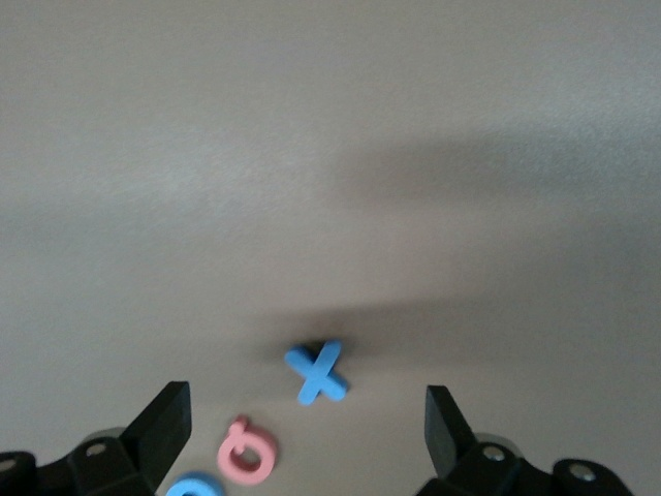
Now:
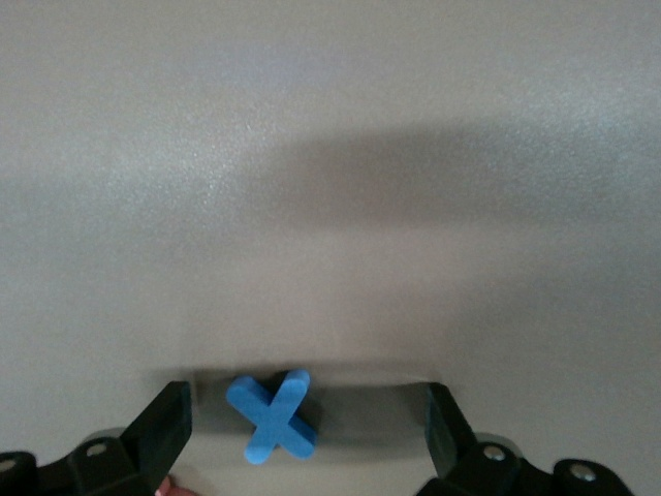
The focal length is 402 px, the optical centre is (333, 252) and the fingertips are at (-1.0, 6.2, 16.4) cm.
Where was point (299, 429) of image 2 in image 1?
[335, 380]
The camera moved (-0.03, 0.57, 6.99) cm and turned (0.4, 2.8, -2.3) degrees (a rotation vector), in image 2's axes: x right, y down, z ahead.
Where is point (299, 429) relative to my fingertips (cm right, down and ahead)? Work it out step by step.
In image 1: (335, 380)
Lens distortion: small
With the camera's turn undone = (335, 380) rotated by (-0.4, -2.8, 2.3) degrees = (310, 383)
Parallax in y = 383 - 429 = -46 px
Pixels from centre = 383 - 252 = 131 px
Depth = (focal length * move down - pixels from centre * move ahead) / parallax = (402 * 0.57 - 131 * 6.99) / (-46) = (229.14 - 915.69) / (-46) = -686.55 / (-46) = 14.9 cm
Right of the camera = (x - centre x) * depth / focal length = (299 - 333) * 14.9 / 402 = -1.3 cm
Down from the camera = (y - centre y) * depth / focal length = (429 - 252) * 14.9 / 402 = 6.6 cm
Offset = (right, down, depth) - fingertips = (-1.3, 6.6, 14.9) - (-1.0, 6.2, 16.4) = (-0.3, 0.4, -1.5) cm
Between the fingers? yes
